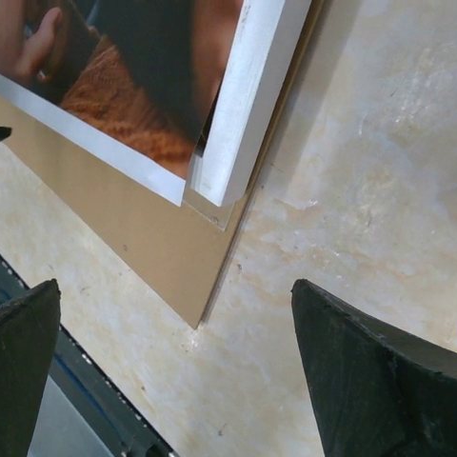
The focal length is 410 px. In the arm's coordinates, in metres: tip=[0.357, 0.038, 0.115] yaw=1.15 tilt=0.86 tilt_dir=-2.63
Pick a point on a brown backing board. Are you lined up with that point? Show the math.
Brown backing board: pixel (168, 240)
Where the gripper would land if lowered vertically: (309, 216)
Error right in the image ≈ -0.106 m
Error up in the image ≈ -0.047 m
Image right, in the arm's axes = (cos(yaw), sin(yaw)) = (cos(1.15), sin(1.15)) = (0.408, 0.913)
Image up, in the arm's axes = (-sin(yaw), cos(yaw)) = (-0.913, 0.408)
Move = error right · image right + error up · image up = -0.106 · (0.408, 0.913) + (-0.047) · (-0.913, 0.408) = (0.000, -0.116) m
Target = tip + move = (0.357, 0.038) + (0.000, -0.116) = (0.357, -0.078) m
Distance to move = √(0.000² + (-0.116)²) = 0.116 m
Lined up (within 0.02 m)? 0.116 ≥ 0.02, so no
